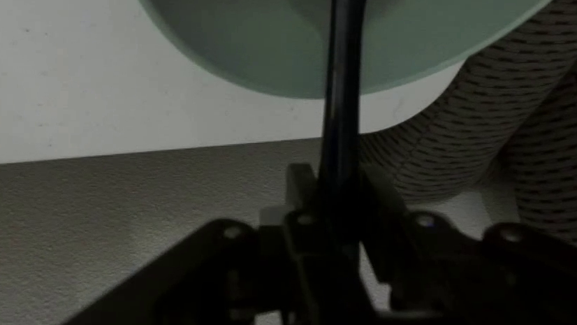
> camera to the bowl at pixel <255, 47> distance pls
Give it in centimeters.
Depth: 17.3 centimeters.
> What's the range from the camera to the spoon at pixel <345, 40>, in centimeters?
Depth: 15.0 centimeters.
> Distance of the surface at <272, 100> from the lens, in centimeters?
It's 28.6 centimeters away.
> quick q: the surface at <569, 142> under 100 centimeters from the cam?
Yes.
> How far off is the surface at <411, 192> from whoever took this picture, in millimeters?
It's roughly 581 millimeters from the lens.
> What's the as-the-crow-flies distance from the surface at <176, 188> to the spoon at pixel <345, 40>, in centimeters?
Just about 41.0 centimeters.
